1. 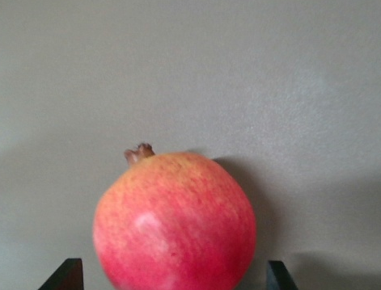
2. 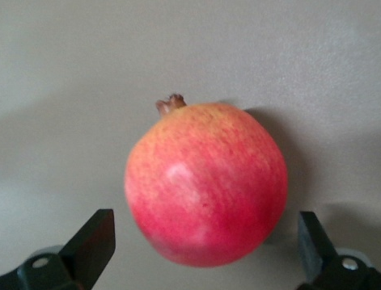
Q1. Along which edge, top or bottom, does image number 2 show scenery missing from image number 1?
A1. Bottom

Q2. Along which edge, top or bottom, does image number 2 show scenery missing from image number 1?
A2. Bottom

